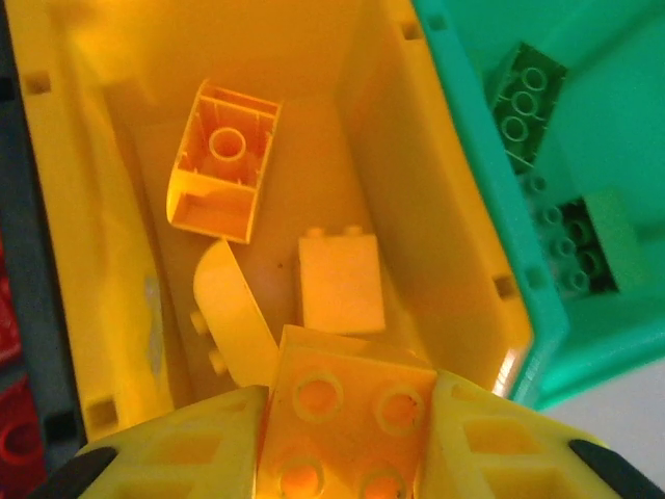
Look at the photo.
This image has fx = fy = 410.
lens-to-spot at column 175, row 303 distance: 175 mm.
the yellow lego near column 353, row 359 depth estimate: 76 mm.
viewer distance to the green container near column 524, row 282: 122 mm.
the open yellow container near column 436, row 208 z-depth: 139 mm.
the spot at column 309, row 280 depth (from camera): 156 mm.
